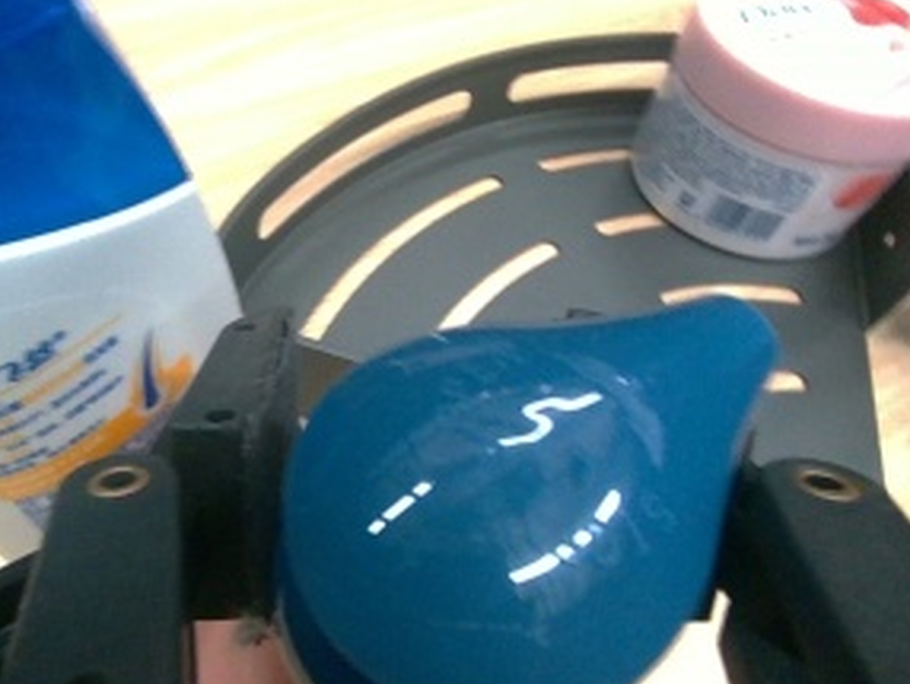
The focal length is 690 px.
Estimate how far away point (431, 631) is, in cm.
6.9
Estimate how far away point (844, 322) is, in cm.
25.8
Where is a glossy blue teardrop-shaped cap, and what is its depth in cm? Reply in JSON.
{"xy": [513, 469], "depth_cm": 7.4}
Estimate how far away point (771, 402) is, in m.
0.237
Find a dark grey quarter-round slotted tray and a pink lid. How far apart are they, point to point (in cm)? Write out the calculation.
Dark grey quarter-round slotted tray: pixel (526, 154), depth: about 30.1 cm
Pink lid: pixel (822, 58), depth: about 23.1 cm
Offset in the image plane: about 8.5 cm
Depth offset = 30.1 - 23.1 = 7.0 cm
Straight-line distance = sqrt(offset in the image plane^2 + depth offset^2) = sqrt(8.5^2 + 7.0^2) = 11.0 cm
